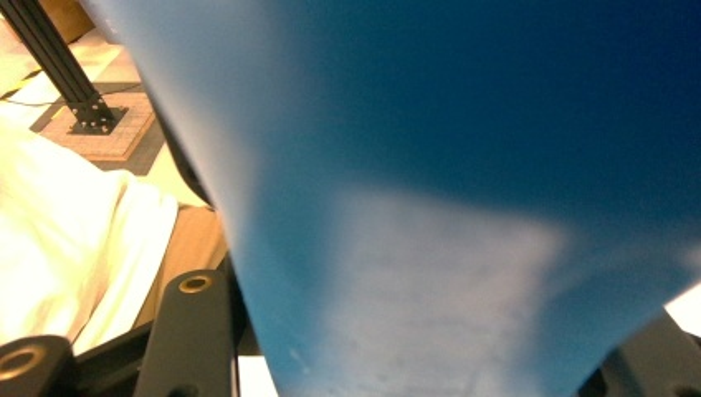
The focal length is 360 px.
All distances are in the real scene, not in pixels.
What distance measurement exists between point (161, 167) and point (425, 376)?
1442 millimetres

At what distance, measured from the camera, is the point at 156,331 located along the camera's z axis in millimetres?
64

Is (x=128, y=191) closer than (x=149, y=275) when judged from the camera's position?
No

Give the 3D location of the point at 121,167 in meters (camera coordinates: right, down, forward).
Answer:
(-0.845, -0.110, 1.323)

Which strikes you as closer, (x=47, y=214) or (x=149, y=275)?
(x=47, y=214)

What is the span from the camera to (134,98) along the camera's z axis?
5.340 feet

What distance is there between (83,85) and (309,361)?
1.739 metres

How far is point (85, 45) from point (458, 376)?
262.0cm

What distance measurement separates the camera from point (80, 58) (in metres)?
1.908

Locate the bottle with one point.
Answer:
(462, 166)

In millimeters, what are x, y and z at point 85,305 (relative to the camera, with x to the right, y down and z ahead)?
(-222, 90, 299)

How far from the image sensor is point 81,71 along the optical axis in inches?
54.49

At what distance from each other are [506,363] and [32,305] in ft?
1.070

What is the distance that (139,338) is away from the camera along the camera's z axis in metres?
0.073

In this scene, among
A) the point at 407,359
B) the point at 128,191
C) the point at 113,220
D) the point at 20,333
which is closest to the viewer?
the point at 407,359

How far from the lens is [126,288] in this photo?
341 millimetres

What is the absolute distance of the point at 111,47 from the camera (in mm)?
1989

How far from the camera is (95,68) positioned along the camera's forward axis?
1830 mm
